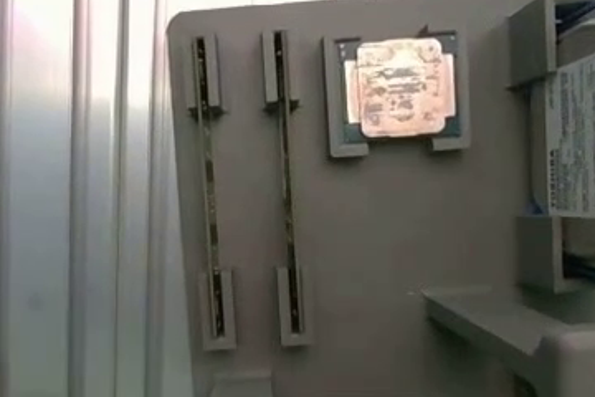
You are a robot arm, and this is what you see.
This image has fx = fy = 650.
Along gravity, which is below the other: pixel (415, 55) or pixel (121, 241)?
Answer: Pixel (121, 241) is lower.
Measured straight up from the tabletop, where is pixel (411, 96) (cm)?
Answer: It's 2.2 centimetres up.
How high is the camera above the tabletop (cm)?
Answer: It's 32.4 centimetres up.
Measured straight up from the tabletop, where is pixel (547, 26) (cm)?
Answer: It's 4.5 centimetres up.
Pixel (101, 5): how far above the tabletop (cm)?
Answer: It's 0.0 centimetres up.
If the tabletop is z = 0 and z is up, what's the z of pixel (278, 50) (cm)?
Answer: It's 2.6 centimetres up.
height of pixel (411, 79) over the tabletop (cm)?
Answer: Its height is 2.2 centimetres.
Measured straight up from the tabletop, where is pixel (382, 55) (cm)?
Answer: It's 2.2 centimetres up.
